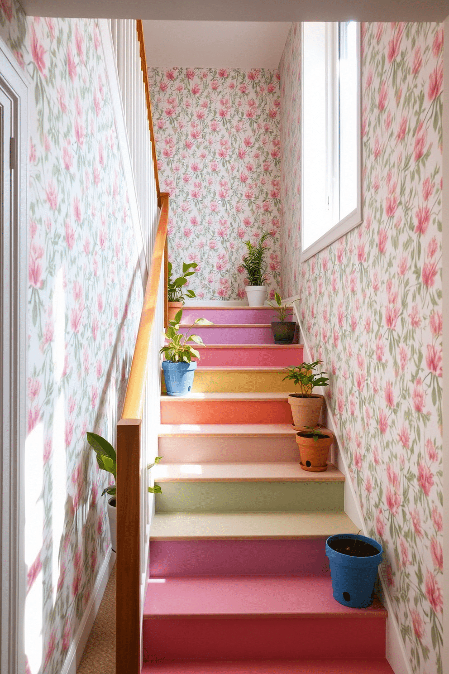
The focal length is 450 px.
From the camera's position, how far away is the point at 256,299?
13.6 ft

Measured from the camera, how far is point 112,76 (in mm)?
1938

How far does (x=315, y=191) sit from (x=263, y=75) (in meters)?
1.92

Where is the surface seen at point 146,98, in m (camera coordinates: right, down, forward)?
(-0.47, -1.45, 2.75)

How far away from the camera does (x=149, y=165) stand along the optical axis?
291cm

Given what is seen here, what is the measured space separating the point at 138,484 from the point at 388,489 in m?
0.89

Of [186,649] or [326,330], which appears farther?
[326,330]

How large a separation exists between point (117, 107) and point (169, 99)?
2663 millimetres

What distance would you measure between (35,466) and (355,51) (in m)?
2.26

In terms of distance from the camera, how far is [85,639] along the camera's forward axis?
160 centimetres

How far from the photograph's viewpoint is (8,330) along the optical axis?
1.03 metres

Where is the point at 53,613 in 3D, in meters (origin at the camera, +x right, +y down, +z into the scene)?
(-0.50, 0.80, 1.31)

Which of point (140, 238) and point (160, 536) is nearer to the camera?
point (160, 536)

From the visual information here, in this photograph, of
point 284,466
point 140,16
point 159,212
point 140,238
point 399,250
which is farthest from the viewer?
point 159,212

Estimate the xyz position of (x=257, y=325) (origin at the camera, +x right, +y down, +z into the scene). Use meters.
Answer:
(0.24, -0.08, 3.32)

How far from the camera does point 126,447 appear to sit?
4.33 feet

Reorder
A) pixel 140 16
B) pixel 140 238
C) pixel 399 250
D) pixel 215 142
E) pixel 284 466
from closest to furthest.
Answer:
pixel 140 16, pixel 399 250, pixel 284 466, pixel 140 238, pixel 215 142

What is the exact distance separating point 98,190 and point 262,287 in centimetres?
245

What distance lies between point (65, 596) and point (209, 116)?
4215 millimetres

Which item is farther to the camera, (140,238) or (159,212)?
(159,212)

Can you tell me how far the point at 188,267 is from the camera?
4.00 meters

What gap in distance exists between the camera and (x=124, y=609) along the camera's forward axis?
4.36 feet

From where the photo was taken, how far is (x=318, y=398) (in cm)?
227
